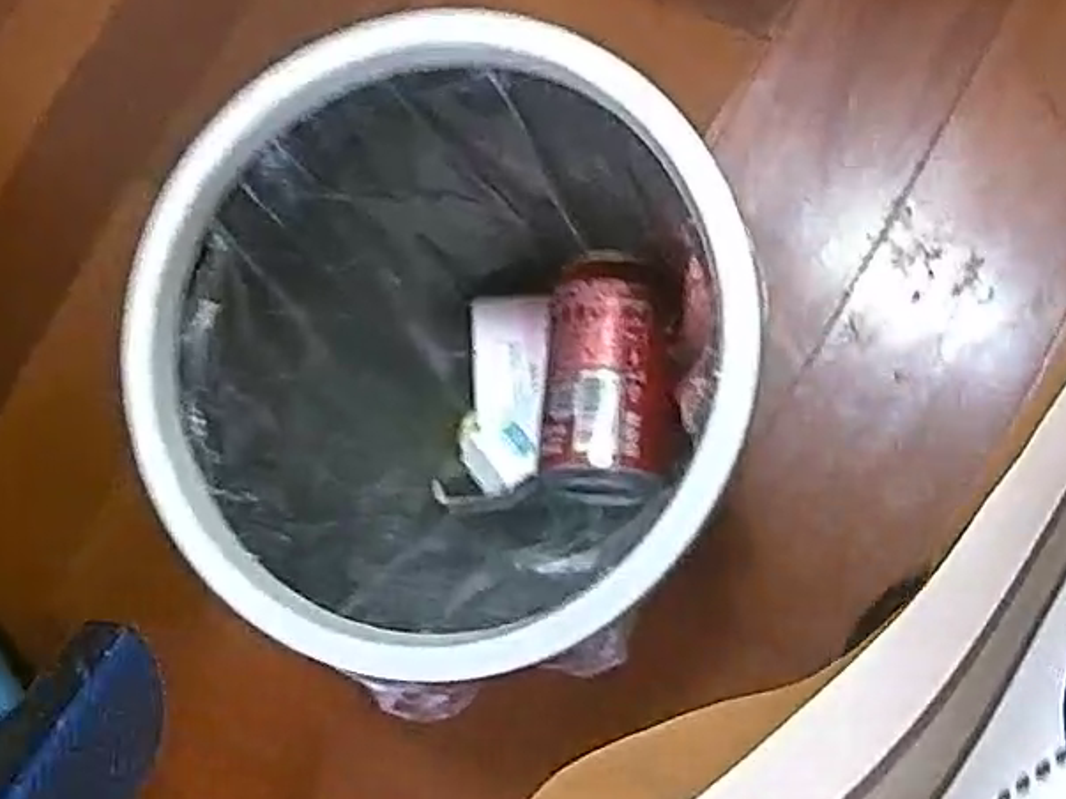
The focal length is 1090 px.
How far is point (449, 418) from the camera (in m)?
0.599
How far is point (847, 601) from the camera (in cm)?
60.3
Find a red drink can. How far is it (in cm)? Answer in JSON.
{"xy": [603, 366], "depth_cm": 51.5}
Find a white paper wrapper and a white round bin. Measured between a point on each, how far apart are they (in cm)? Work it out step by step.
White paper wrapper: pixel (508, 386), depth: about 59.3 cm
White round bin: pixel (168, 251), depth: about 41.6 cm
Gap in the image plane: about 13.8 cm
Depth gap = 59.3 - 41.6 = 17.7 cm
Total distance = sqrt(gap in the image plane^2 + depth gap^2) = sqrt(13.8^2 + 17.7^2) = 22.4 cm
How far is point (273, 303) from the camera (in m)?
0.476
